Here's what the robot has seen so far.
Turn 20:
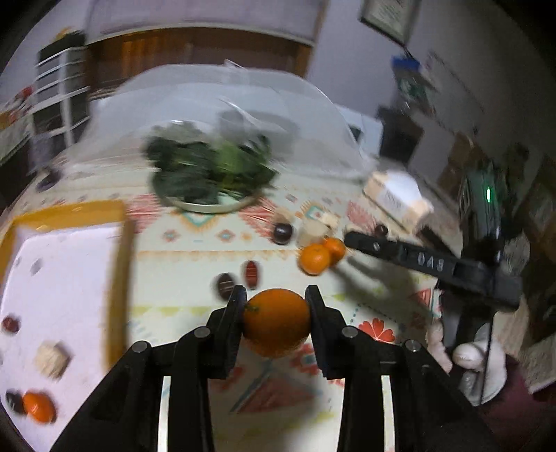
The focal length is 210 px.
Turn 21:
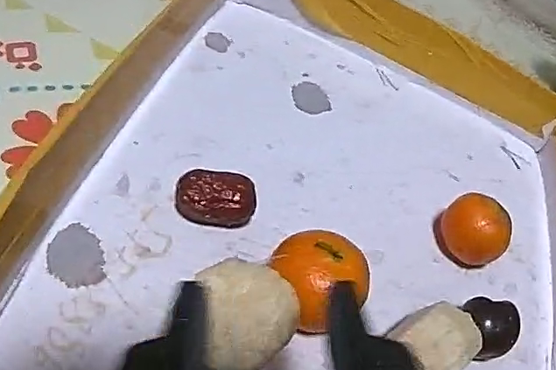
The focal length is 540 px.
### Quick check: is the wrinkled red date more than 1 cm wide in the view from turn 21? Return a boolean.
true

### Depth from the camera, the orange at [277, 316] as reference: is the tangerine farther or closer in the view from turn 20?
farther

